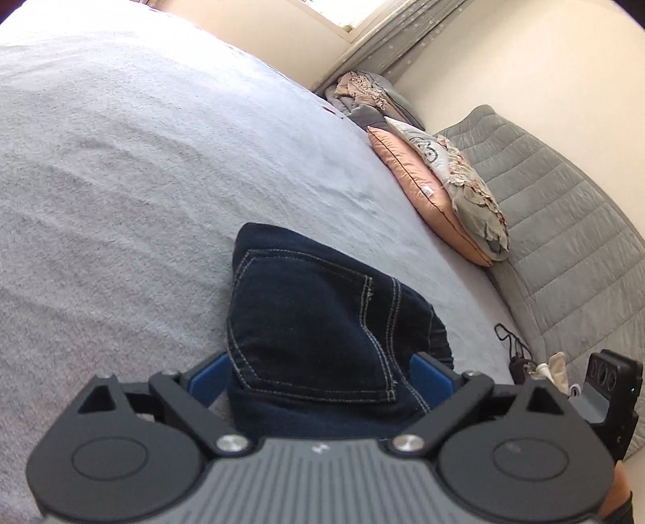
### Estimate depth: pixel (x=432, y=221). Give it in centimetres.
82.8

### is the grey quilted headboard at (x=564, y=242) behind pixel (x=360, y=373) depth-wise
yes

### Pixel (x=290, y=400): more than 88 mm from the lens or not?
yes

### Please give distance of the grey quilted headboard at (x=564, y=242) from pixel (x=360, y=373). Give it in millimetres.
1106

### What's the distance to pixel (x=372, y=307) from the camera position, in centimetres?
25.8

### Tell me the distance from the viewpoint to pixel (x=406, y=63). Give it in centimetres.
194.4

